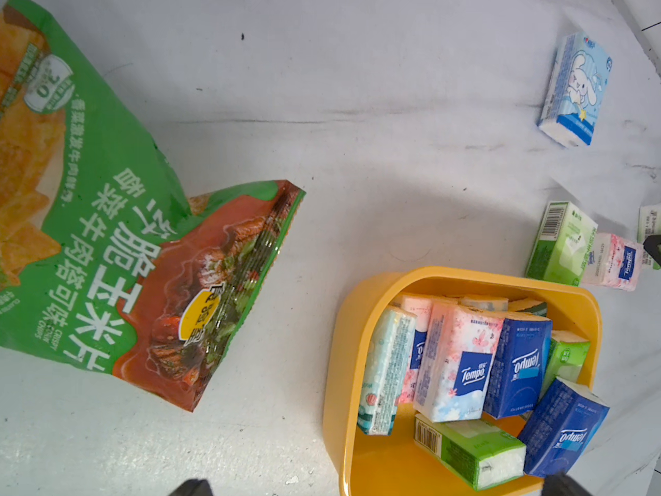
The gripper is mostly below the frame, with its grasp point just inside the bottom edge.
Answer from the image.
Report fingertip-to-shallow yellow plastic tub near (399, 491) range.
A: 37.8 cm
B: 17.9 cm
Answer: B
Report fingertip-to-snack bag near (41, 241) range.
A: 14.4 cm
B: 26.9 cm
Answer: A
